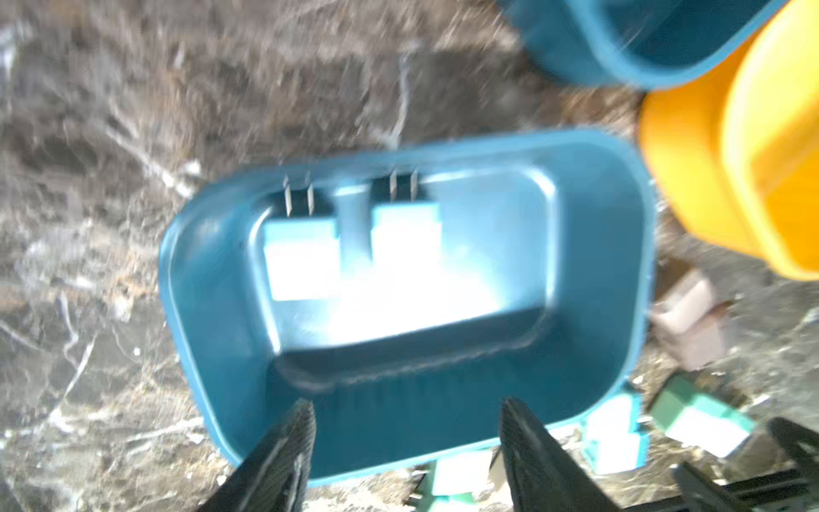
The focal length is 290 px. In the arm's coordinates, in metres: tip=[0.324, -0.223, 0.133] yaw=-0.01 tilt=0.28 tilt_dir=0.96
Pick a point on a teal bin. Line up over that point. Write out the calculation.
Teal bin: at (476, 248)
Spot straight below the gripper: (378, 287)
Gap right in the picture ≈ 0.071 m
Gap up in the picture ≈ 0.024 m
Picture right, in the arm's axes = (cos(yaw), sin(yaw)) = (cos(-0.01), sin(-0.01)) = (1.000, -0.010)
Picture up, in the arm's axes = (-sin(yaw), cos(yaw)) = (0.010, 1.000)
Move = gap right · picture right + gap up · picture up = 0.071 · (1.000, -0.010) + 0.024 · (0.010, 1.000) = (0.071, 0.023) m
New position = tip + move = (0.324, -0.223) + (0.071, 0.023) = (0.395, -0.200) m
Length of the move = √(0.071² + 0.023²) = 0.075 m
Lined up before moving (within 0.02 m)? 0.075 ≥ 0.02, so no
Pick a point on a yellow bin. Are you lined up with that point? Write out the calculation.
Yellow bin: at (729, 132)
Spot straight below the gripper: (378, 287)
Gap right in the picture ≈ 0.170 m
Gap up in the picture ≈ 0.090 m
Picture right, in the arm's axes = (cos(yaw), sin(yaw)) = (cos(-0.01), sin(-0.01)) = (1.000, -0.010)
Picture up, in the arm's axes = (-sin(yaw), cos(yaw)) = (0.010, 1.000)
Move = gap right · picture right + gap up · picture up = 0.170 · (1.000, -0.010) + 0.090 · (0.010, 1.000) = (0.171, 0.088) m
New position = tip + move = (0.324, -0.223) + (0.171, 0.088) = (0.495, -0.135) m
Length of the move = √(0.171² + 0.088²) = 0.192 m
Lined up (within 0.02 m)? 0.192 ≥ 0.02, so no
